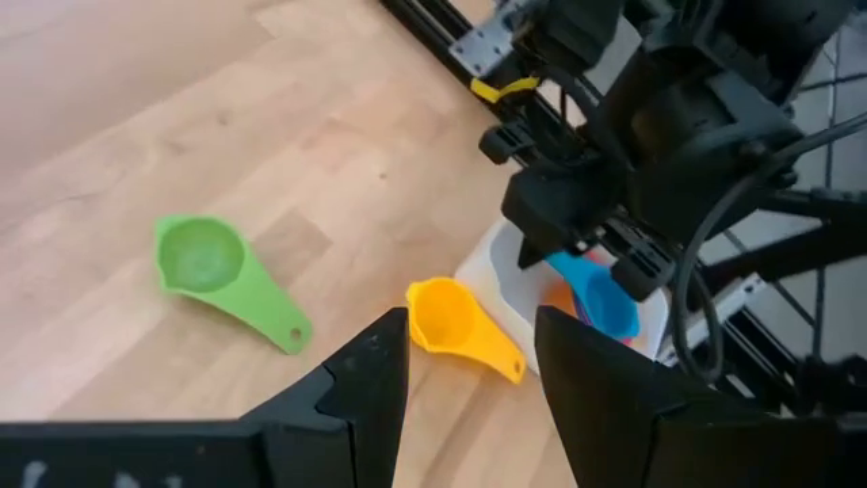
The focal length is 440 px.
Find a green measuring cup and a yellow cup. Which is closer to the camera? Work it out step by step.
Green measuring cup: at (212, 270), depth ≈ 33.2 cm
Yellow cup: at (453, 327), depth ≈ 39.5 cm
Comparison: 33.2 < 39.5
Closer to the camera: green measuring cup
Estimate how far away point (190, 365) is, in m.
0.315
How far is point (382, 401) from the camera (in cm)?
7.2
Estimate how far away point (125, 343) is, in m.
0.302
